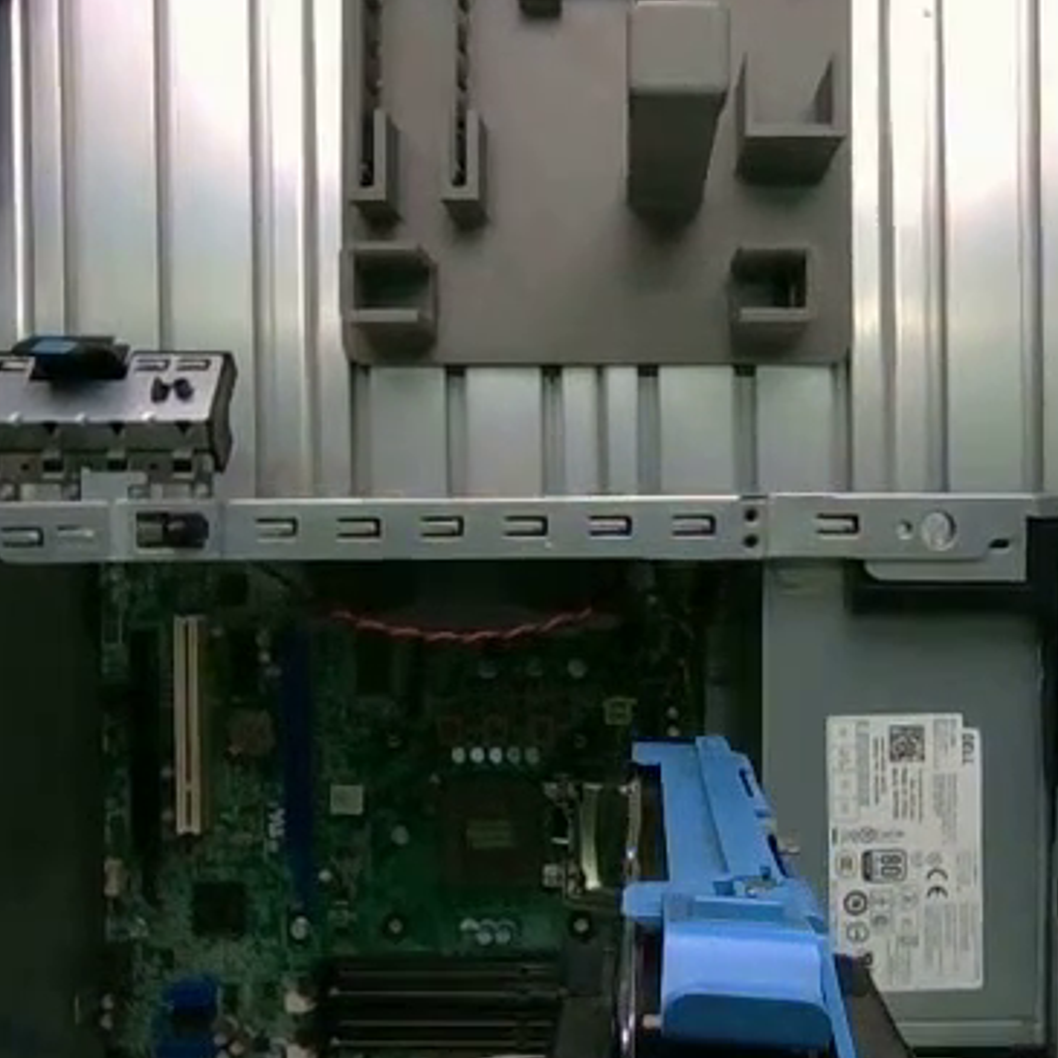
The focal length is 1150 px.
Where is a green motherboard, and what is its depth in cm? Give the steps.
Pixel: (357, 775)
Edges: (108, 856), (595, 856)
Apparent span = 595 - 108 = 487 px
True span ≈ 19.8 cm
Distance = focal length × true span / apparent span = 1150 × 19.8 / 487 = 46.8 cm
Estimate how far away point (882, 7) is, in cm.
46.8
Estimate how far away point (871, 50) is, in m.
0.469
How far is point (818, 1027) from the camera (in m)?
0.117
